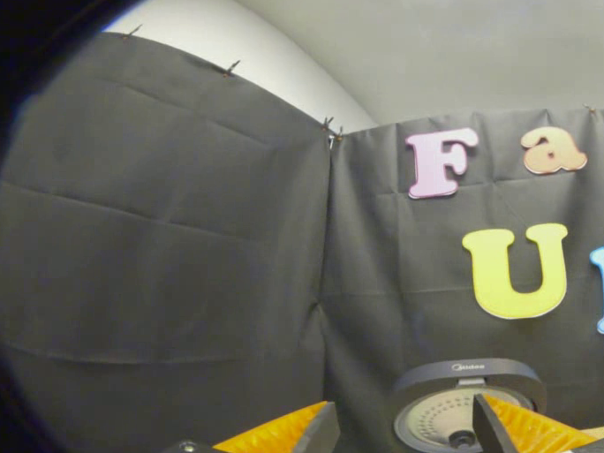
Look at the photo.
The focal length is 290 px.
farther object (the surface at (326, 313) | the surface at (455, 243)) - The surface at (326, 313)
the surface at (586, 170) range from camera - 0.579 m
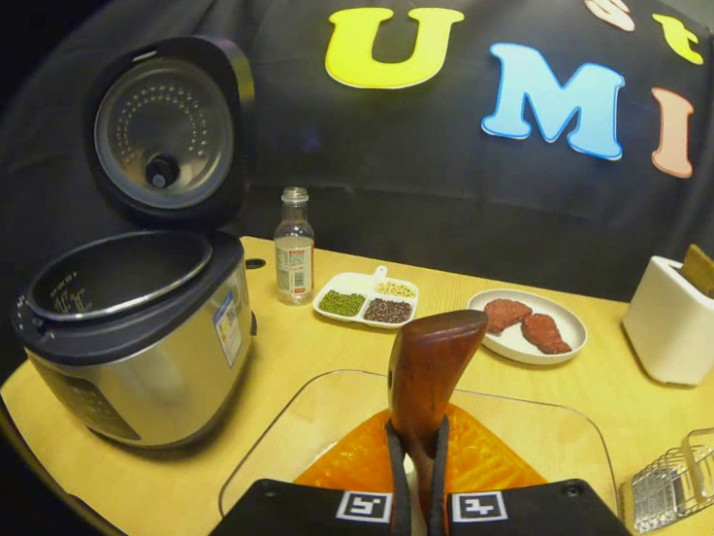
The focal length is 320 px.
farther object (the wooden spoon located at (427, 371) | the surface at (276, 476)) - The surface at (276, 476)
the surface at (481, 251) range from camera - 0.737 m
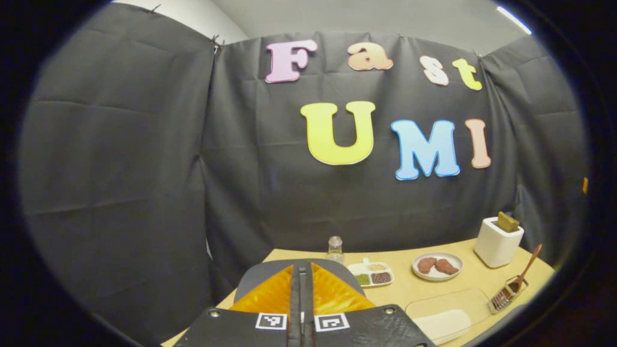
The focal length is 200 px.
farther object (the surface at (166, 93) | the surface at (429, 59)) - The surface at (429, 59)
the surface at (273, 101) range from camera - 0.861 m
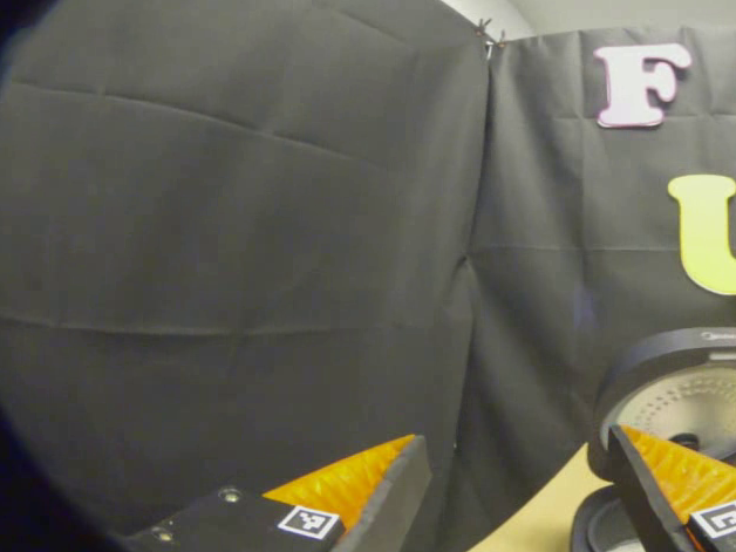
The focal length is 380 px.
farther object (the surface at (493, 210) | the surface at (638, 189)) - The surface at (493, 210)
the surface at (456, 19) range from camera - 0.957 m
